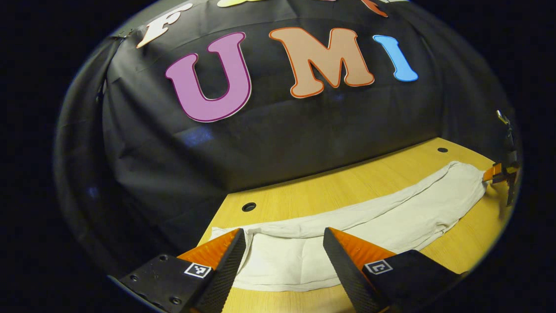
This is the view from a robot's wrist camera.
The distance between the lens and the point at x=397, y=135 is 0.51 m.
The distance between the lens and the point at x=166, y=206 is 0.53 m.
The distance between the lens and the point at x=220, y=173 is 0.55 m.
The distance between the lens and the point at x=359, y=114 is 0.48 m.
